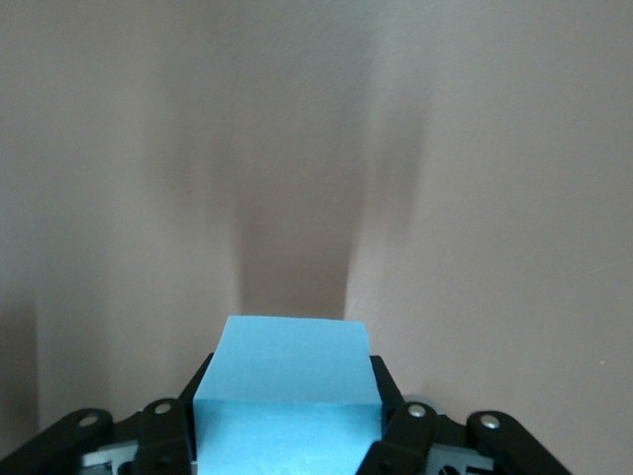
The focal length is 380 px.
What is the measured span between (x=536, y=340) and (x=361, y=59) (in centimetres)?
19.0

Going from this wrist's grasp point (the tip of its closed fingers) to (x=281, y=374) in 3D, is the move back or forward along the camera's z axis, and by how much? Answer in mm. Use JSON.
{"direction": "back", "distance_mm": 36}

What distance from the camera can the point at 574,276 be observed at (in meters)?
0.22

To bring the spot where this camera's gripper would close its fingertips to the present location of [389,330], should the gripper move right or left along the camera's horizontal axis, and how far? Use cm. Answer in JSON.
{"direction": "right", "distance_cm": 5.2}

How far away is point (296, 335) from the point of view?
153 millimetres

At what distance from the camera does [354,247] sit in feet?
0.71

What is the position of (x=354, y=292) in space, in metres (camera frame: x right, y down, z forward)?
(0.020, 0.029, 0.223)

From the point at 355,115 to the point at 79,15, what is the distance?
0.489 ft

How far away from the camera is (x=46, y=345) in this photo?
23.2cm

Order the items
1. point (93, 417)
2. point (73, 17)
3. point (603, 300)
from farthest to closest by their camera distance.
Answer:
point (603, 300), point (73, 17), point (93, 417)

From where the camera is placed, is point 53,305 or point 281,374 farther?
point 53,305

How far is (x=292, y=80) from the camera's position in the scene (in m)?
0.20

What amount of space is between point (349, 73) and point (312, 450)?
172mm

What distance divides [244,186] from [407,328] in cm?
12.5

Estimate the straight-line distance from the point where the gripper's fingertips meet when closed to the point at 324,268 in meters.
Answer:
0.07

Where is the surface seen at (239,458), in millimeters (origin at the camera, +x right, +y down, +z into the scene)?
(-25, 67, 118)

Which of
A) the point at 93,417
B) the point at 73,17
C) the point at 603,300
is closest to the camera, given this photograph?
the point at 93,417

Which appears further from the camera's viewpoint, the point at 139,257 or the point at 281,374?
the point at 139,257

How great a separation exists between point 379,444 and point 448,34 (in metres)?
0.19

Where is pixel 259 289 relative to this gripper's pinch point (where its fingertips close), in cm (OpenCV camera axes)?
(-2.5, -3.5, 5.9)

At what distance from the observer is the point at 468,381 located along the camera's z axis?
0.23 meters

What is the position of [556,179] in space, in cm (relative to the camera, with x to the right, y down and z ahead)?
(13.0, -3.4, 20.8)

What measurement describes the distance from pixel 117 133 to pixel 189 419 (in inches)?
6.22

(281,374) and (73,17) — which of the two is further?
(73,17)

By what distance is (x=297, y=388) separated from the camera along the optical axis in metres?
0.12

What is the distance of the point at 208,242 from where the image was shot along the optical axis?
218mm

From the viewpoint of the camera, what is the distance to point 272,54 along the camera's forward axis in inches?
7.73
